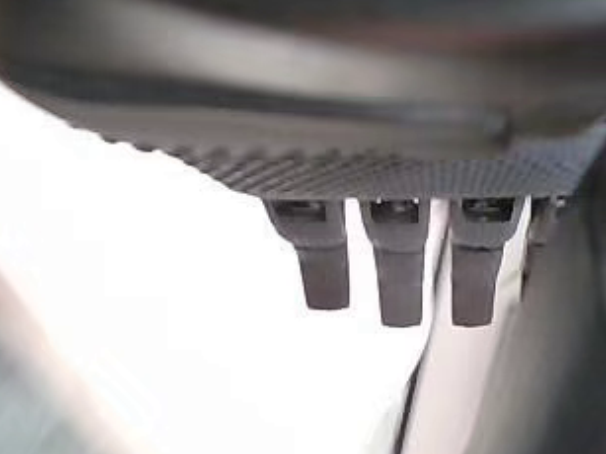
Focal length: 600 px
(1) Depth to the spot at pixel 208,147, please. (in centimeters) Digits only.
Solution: 7
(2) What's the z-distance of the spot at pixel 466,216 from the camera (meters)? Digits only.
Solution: 0.13
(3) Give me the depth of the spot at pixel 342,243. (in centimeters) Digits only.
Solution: 16
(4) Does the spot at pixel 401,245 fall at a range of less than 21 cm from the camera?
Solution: Yes.
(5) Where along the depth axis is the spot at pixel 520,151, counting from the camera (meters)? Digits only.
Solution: 0.07
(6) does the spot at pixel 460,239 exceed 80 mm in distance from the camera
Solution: Yes.
